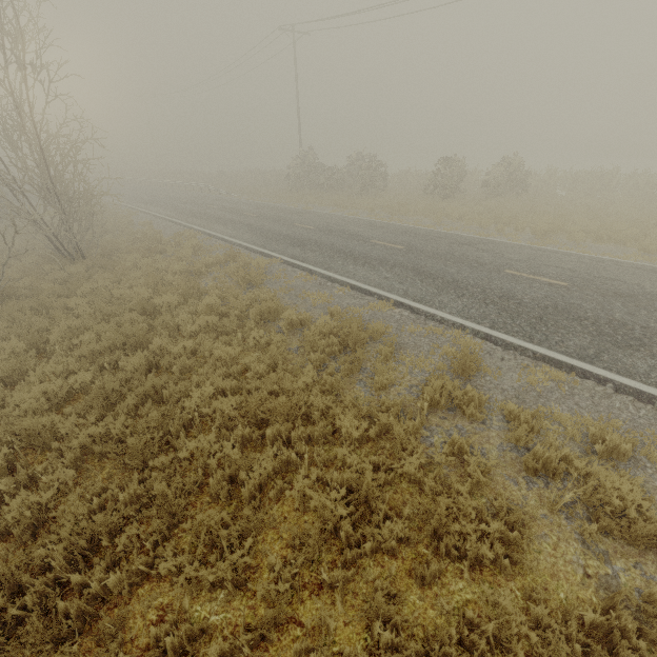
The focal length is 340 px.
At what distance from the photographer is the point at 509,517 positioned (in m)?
4.05

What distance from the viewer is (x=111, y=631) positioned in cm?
350

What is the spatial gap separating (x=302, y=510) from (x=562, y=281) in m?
9.49

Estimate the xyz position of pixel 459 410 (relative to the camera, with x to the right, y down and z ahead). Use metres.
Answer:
(2.30, 1.43, 5.87)

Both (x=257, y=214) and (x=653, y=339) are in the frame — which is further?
(x=257, y=214)

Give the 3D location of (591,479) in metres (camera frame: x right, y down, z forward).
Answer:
(3.27, 1.88, 4.15)

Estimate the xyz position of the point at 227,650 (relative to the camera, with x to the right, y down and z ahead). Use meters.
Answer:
(-0.98, 3.15, 3.29)

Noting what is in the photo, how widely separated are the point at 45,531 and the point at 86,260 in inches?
511

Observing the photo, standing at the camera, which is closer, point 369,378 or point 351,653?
point 351,653

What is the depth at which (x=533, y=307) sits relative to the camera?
8.43m

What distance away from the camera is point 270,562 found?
390cm

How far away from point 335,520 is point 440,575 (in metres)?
1.33

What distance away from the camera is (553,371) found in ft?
21.0

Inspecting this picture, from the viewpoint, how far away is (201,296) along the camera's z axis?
1094cm

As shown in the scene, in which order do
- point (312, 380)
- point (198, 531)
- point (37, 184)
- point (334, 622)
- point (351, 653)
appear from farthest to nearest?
point (37, 184), point (312, 380), point (198, 531), point (334, 622), point (351, 653)

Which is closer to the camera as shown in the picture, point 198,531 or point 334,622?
point 334,622

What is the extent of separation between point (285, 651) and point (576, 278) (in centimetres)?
1103

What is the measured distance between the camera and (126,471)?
545 cm

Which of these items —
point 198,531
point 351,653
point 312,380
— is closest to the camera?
point 351,653

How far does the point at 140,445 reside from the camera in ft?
17.1

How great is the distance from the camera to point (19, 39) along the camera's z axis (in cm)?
1282

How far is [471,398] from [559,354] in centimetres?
256

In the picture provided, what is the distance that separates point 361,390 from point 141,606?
14.3 ft
